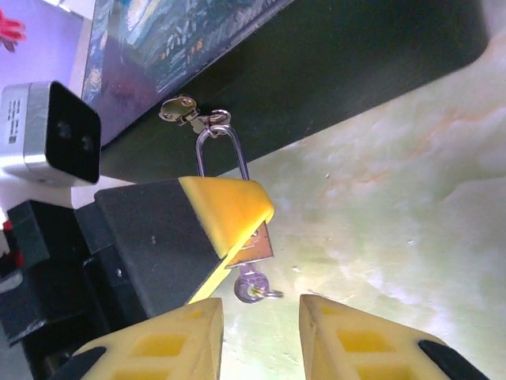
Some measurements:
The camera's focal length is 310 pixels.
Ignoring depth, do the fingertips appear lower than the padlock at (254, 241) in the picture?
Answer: Yes.
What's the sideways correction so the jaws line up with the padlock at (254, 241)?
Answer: Left: 0.2 cm.
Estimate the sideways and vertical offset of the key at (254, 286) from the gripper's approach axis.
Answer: Left: 0.2 cm; down: 2.7 cm.
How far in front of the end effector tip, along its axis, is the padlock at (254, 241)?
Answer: 4.5 cm.
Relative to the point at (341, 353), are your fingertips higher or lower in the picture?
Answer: Higher.
